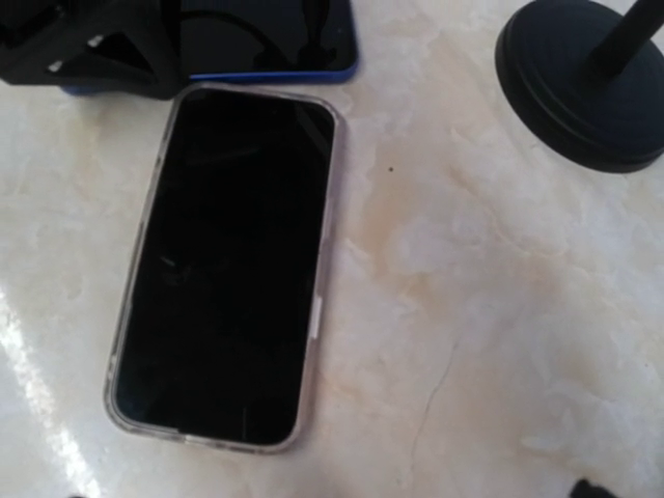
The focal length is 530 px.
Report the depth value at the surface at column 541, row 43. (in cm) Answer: Around 25.8 cm.
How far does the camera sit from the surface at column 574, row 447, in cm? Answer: Around 20.4 cm.
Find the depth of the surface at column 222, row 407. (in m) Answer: Around 0.188 m.
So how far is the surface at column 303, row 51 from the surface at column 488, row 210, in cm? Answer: Around 11.5 cm.
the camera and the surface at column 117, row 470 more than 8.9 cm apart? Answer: Yep.
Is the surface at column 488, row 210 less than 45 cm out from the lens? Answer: Yep.
